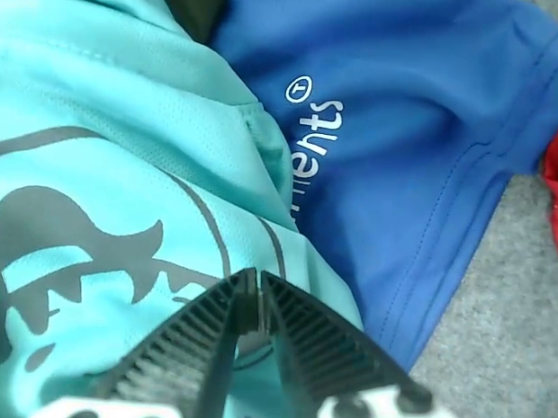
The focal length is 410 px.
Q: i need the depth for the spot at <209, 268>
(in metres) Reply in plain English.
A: The spot at <209, 268> appears at a camera distance of 0.131 m.
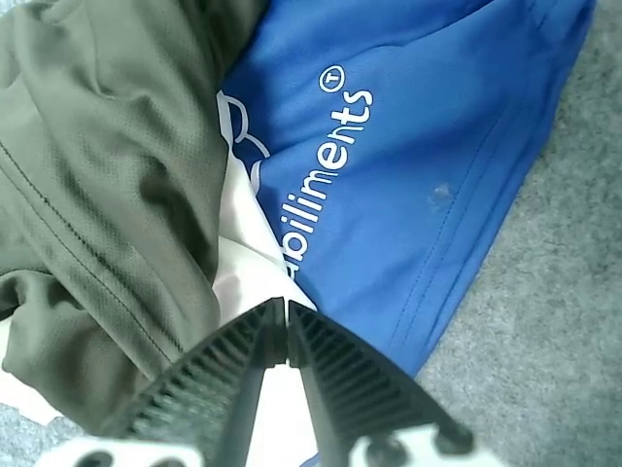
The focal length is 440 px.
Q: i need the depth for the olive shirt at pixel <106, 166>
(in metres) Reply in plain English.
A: The olive shirt at pixel <106, 166> appears at a camera distance of 0.167 m.
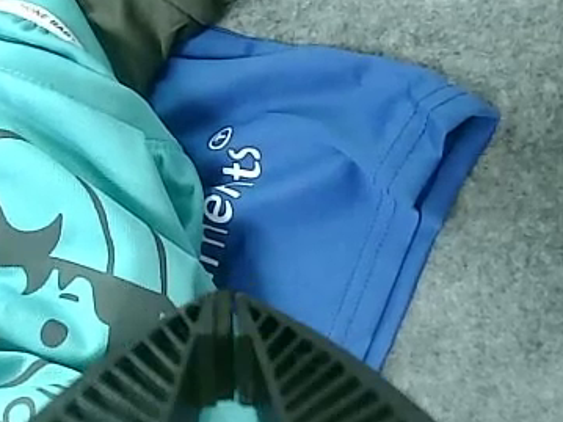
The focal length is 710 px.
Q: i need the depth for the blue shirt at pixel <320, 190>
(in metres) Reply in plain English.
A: The blue shirt at pixel <320, 190> appears at a camera distance of 0.286 m.
